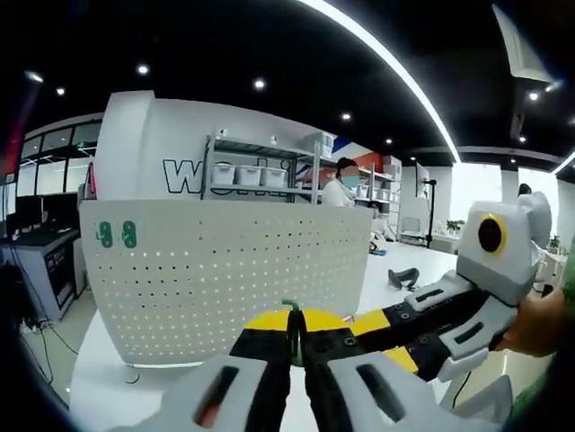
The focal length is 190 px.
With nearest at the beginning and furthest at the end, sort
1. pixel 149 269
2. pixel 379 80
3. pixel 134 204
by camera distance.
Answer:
pixel 134 204
pixel 149 269
pixel 379 80

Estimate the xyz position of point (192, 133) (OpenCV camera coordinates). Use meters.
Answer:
(-1.424, -1.231, 2.238)

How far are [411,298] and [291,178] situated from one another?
3118mm

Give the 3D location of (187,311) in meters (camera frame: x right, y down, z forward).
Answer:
(-0.200, 0.174, 0.291)

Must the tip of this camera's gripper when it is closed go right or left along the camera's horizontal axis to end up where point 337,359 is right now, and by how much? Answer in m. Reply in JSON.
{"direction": "right", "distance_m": 0.019}

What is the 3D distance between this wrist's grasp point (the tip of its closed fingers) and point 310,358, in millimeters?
68

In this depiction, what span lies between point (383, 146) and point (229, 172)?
4.130m

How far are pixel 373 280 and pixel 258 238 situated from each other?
0.766m

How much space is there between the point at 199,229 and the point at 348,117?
3787 millimetres

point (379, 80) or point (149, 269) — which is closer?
point (149, 269)

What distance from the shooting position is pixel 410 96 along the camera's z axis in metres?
2.188

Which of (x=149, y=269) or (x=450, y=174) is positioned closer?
(x=149, y=269)

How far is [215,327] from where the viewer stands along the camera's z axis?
324 mm

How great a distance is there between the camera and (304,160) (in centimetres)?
307.7

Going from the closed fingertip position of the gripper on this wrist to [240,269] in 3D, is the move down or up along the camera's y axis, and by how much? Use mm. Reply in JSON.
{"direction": "down", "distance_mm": 43}

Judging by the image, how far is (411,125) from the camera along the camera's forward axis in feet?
10.302

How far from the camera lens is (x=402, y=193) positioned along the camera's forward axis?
5001 mm

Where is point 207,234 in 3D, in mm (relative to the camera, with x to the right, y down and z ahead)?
(-146, 24, 302)

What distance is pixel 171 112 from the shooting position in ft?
6.514

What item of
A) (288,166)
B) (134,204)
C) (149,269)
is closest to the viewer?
(134,204)

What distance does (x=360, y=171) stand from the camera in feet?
11.351

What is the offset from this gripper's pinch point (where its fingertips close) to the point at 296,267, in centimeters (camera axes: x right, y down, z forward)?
(1.2, 5.5, 28.9)

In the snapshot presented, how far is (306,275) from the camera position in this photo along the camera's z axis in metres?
0.433

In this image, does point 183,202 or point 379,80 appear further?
point 379,80

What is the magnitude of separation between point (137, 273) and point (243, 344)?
11.98 inches

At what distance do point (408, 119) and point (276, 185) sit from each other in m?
3.078

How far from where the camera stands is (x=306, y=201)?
3.317m
